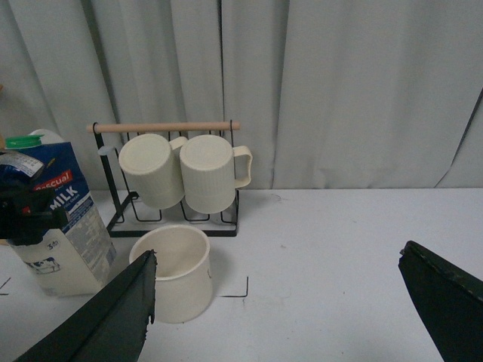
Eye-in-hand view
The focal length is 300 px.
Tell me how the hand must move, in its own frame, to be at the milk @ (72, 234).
Left by 20.4 cm, down by 15.2 cm, forward by 19.2 cm
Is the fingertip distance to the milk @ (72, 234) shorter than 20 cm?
No
